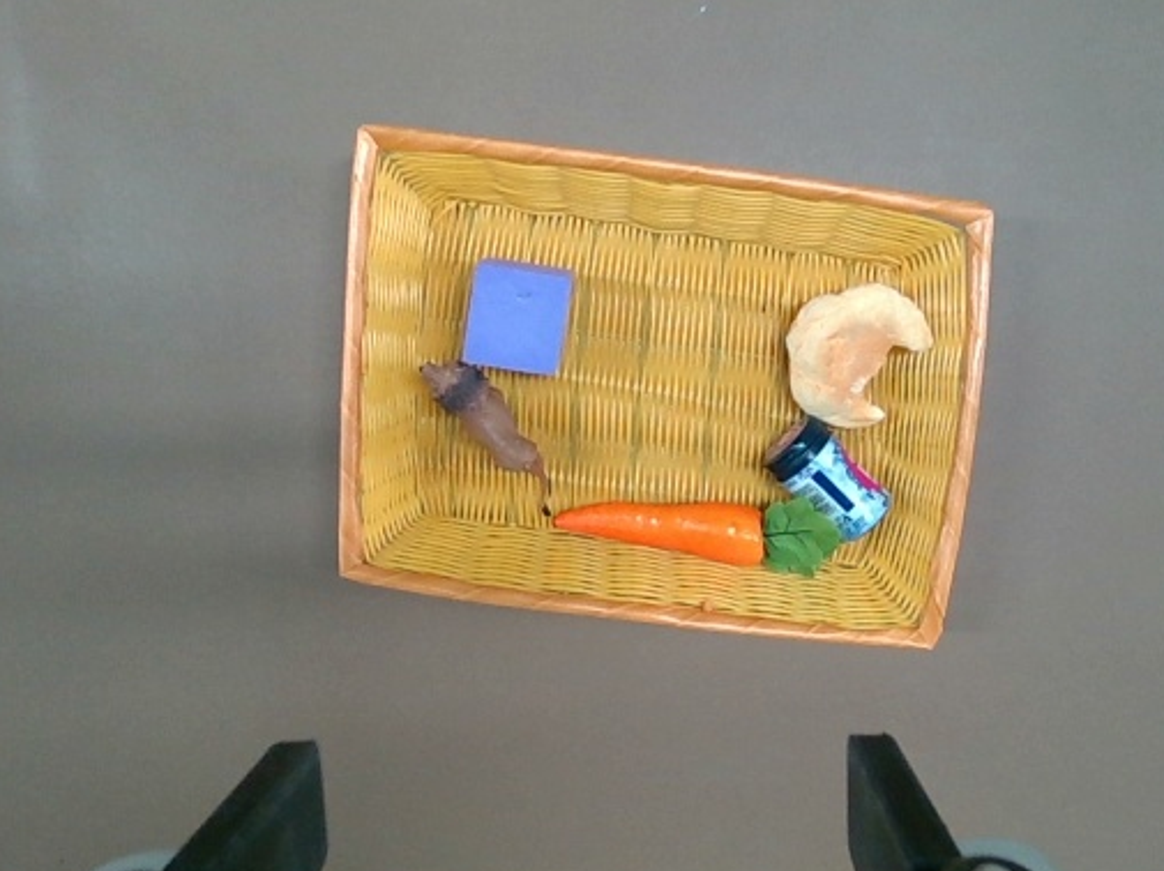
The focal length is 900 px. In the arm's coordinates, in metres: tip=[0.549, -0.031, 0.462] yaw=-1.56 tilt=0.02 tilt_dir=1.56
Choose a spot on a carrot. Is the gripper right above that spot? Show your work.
Carrot: pixel (717, 531)
Going straight down, the gripper lands at: (636, 436)
Gap right in the picture ≈ 0.053 m
Gap up in the picture ≈ -0.061 m
Picture right, in the arm's axes = (cos(yaw), sin(yaw)) = (cos(-1.56), sin(-1.56)) = (0.011, -1.000)
Picture up, in the arm's axes = (-sin(yaw), cos(yaw)) = (1.000, 0.011)
Move = gap right × picture right + gap up × picture up = 0.053 × (0.011, -1.000) + (-0.061) × (1.000, 0.011) = (-0.060, -0.054) m
Target = tip + move = (0.549, -0.031) + (-0.060, -0.054) = (0.489, -0.085) m
Distance to move = √((-0.060)² + (-0.054)²) = 0.081 m
Lined up (within 0.02 m)? 0.081 ≥ 0.02, so no
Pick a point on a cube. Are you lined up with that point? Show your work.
Cube: pixel (517, 300)
Going straight down, the gripper lands at: (636, 436)
Gap right in the picture ≈ -0.070 m
Gap up in the picture ≈ 0.092 m
Picture right, in the arm's axes = (cos(yaw), sin(yaw)) = (cos(-1.56), sin(-1.56)) = (0.011, -1.000)
Picture up, in the arm's axes = (-sin(yaw), cos(yaw)) = (1.000, 0.011)
Move = gap right × picture right + gap up × picture up = -0.070 × (0.011, -1.000) + 0.092 × (1.000, 0.011) = (0.091, 0.071) m
Target = tip + move = (0.549, -0.031) + (0.091, 0.071) = (0.640, 0.040) m
Distance to move = √(0.091² + 0.071²) = 0.115 m
Lined up (within 0.02 m)? 0.115 ≥ 0.02, so no
